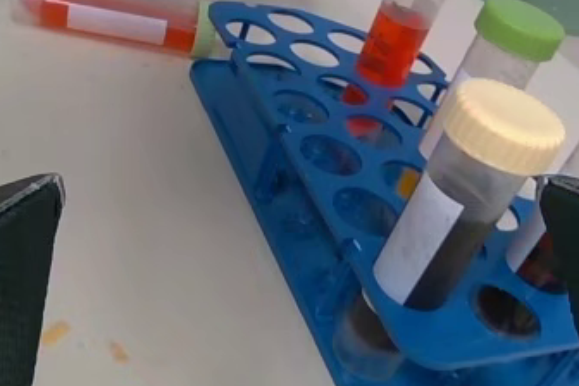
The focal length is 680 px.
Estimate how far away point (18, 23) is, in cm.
39.0
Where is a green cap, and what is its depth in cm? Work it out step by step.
Position in the image: (528, 33)
Opposite edges: (481, 9), (557, 47)
Size in pixels = √((557 − 481)² + (47 − 9)²) = 85 px
True size ≈ 3.5 cm
Depth = focal length × true size / size in pixels = 680 × 3.5 / 85 = 28.0 cm
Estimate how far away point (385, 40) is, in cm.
35.6
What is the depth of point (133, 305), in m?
0.25
